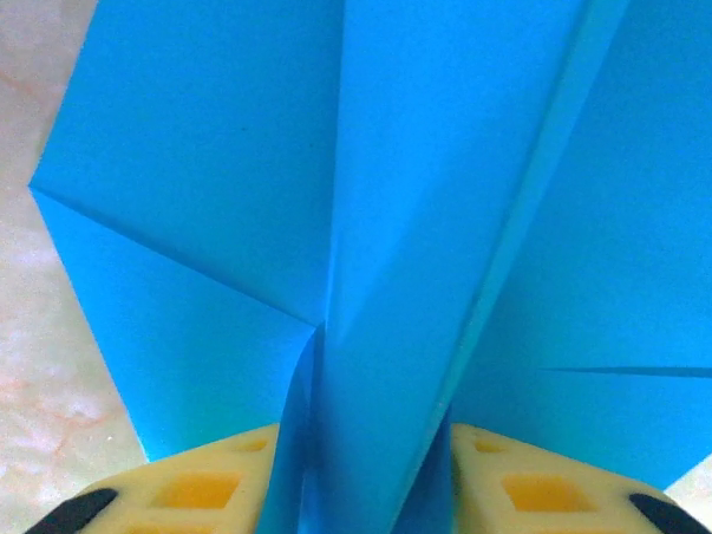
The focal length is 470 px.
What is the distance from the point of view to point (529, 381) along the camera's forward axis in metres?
0.090

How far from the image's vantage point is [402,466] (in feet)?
0.250

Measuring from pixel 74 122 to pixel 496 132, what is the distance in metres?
0.074

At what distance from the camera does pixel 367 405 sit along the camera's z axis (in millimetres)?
78

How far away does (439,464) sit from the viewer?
0.255ft

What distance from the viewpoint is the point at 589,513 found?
0.195ft

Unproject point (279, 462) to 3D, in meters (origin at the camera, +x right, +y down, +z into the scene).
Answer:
(-0.013, 0.032, 0.076)

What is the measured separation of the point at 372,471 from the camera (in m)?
0.079

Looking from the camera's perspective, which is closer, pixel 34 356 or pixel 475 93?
pixel 475 93

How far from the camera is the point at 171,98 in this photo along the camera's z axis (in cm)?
8.4

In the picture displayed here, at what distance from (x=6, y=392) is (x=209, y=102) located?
0.070 metres

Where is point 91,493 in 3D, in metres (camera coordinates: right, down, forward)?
(-0.037, 0.032, 0.065)

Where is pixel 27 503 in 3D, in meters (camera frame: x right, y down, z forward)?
(-0.067, 0.049, 0.095)

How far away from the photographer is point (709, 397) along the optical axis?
0.093 meters

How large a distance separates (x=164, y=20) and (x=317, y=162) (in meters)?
0.036

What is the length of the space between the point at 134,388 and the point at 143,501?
0.032 m

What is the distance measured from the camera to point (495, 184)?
70 millimetres

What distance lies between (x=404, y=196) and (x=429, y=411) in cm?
3.5
